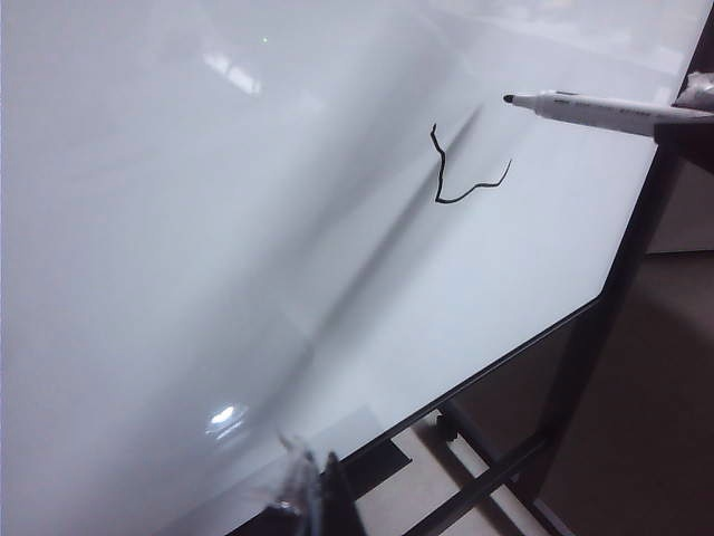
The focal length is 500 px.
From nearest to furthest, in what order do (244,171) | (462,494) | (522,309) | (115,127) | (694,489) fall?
(115,127) → (244,171) → (522,309) → (462,494) → (694,489)

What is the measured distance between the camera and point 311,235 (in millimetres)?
290

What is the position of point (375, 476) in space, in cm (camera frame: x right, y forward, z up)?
(0.8, 46.1, -18.8)

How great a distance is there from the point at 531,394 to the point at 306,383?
3.562 ft

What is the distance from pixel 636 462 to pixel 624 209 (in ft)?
2.910

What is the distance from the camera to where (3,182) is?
0.185 meters

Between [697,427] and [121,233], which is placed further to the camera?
[697,427]

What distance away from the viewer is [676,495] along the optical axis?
1.104 m

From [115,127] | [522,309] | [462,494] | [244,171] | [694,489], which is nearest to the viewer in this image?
[115,127]

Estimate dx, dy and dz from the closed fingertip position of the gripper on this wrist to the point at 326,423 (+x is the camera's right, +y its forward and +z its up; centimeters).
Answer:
(-2.4, 32.1, -8.9)

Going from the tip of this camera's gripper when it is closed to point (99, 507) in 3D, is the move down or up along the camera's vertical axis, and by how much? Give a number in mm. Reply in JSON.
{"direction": "down", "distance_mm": 109}

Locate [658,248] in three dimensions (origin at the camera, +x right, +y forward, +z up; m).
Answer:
(0.938, 1.634, 0.067)

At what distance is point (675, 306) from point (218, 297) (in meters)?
1.584

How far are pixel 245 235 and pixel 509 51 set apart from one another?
19.0 cm

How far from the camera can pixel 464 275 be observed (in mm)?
413

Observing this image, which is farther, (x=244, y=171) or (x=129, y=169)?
(x=244, y=171)

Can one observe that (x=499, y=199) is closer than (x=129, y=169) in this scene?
No

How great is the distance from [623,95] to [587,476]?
1003 millimetres

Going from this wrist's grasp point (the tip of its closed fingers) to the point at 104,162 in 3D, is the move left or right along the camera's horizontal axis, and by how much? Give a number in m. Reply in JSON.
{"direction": "left", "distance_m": 0.095}

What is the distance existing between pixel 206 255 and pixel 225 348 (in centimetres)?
7.1

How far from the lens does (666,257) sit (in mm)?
1663

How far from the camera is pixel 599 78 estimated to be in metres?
0.372

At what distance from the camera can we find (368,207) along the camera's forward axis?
0.306 meters

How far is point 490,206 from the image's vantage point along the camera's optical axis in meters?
0.381

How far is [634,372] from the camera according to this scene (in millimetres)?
1345

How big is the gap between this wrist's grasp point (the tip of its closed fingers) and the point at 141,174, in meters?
0.165

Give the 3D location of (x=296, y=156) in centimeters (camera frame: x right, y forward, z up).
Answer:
(-3.5, 25.5, 5.7)
